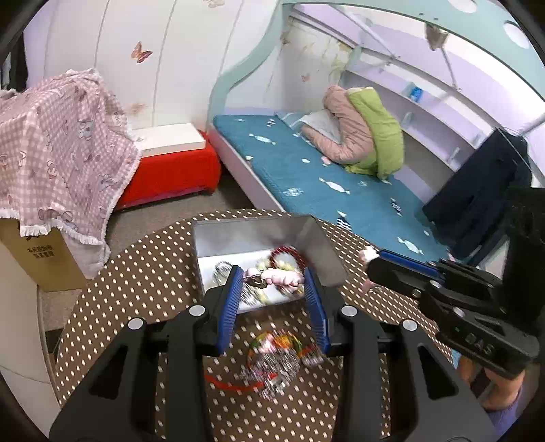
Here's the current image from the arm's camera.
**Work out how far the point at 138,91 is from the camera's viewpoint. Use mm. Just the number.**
855

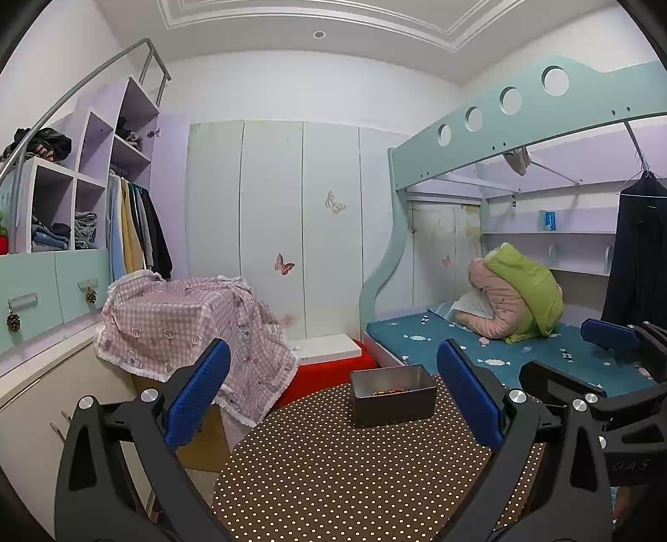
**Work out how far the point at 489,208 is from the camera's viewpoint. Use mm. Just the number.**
1912

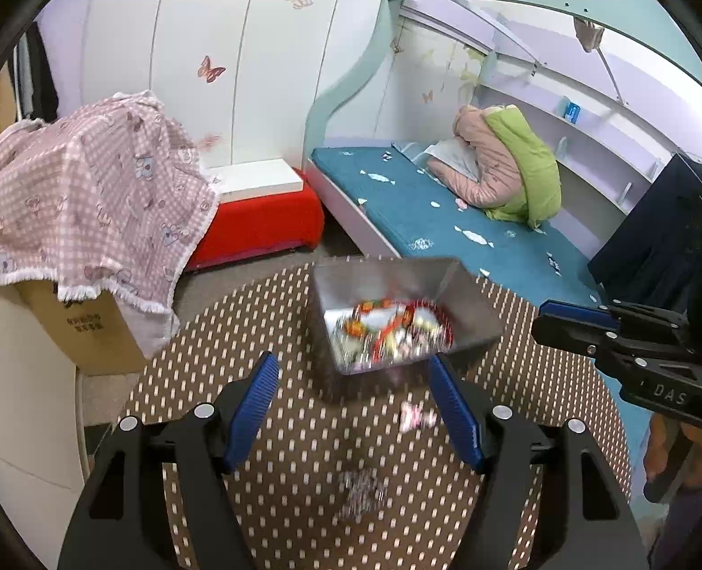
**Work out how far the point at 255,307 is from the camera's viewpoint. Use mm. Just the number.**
256

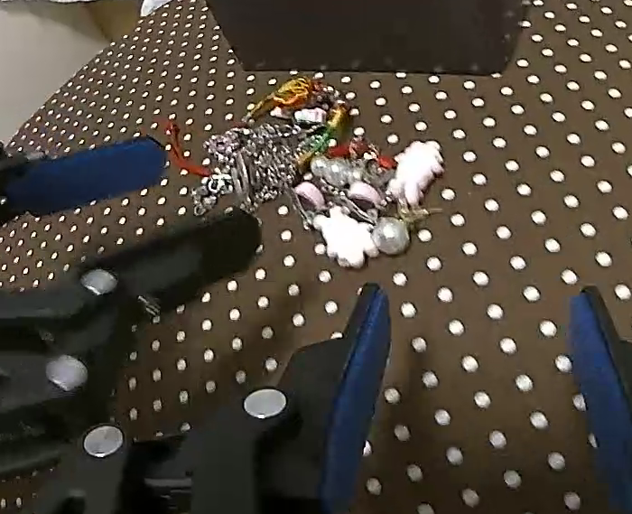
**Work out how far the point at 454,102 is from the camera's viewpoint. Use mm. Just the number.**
206

